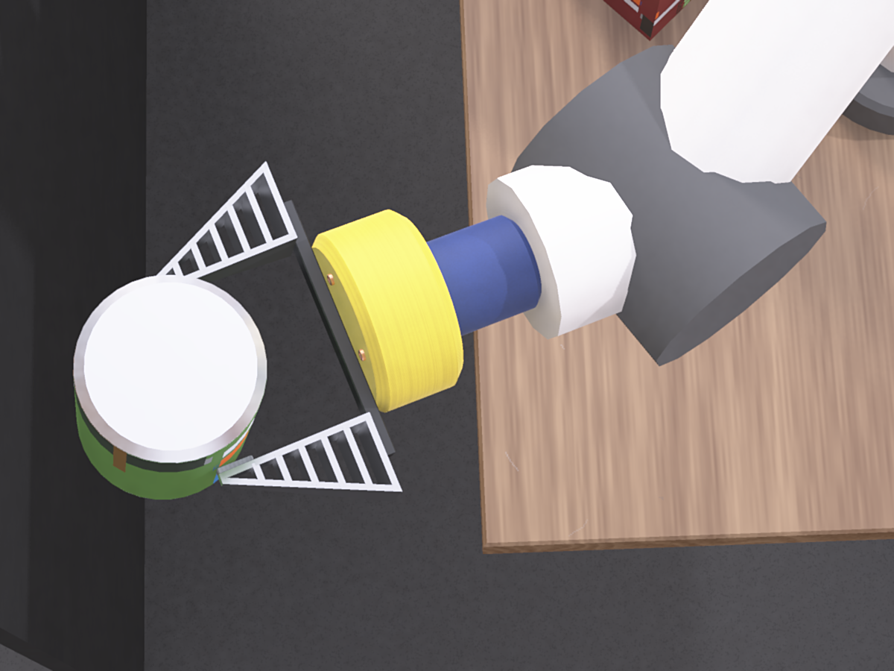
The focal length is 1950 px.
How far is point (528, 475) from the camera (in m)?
1.14
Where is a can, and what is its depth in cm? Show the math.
Location: (167, 385)
Edges: (74, 387), (264, 387)
Size in the image = 264 - 74 = 190 px
True size ≈ 7.2 cm
Depth = focal length × true size / size in the image = 1950 × 7.2 / 190 = 73.9 cm
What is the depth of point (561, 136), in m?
0.83
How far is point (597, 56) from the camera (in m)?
1.21
